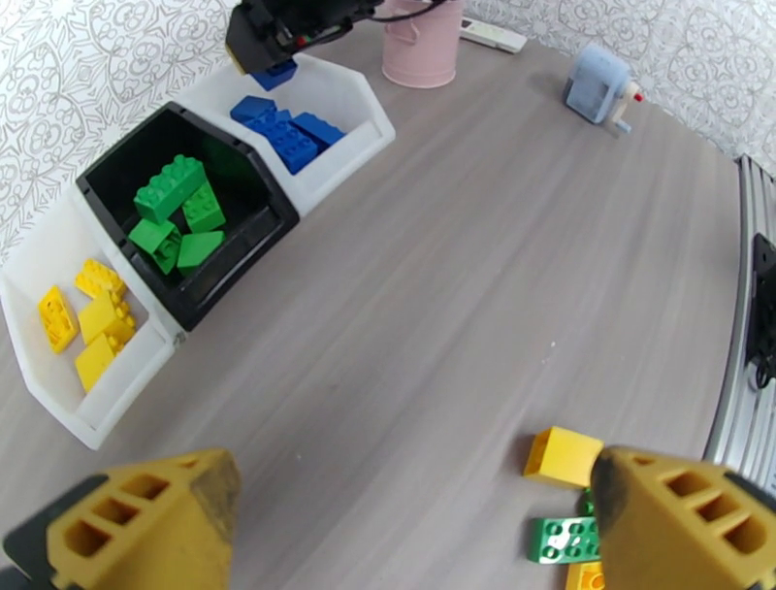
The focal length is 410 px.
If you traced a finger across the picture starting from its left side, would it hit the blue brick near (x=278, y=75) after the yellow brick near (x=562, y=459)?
no
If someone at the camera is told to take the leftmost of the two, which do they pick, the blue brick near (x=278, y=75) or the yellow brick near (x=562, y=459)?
the blue brick
